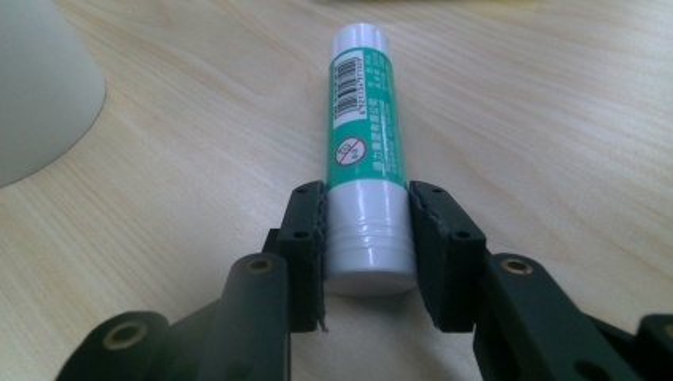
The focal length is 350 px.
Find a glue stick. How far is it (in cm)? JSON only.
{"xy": [370, 257], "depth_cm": 8.2}
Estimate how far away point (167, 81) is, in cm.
15.3
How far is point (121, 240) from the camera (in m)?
0.12
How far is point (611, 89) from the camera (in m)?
0.15
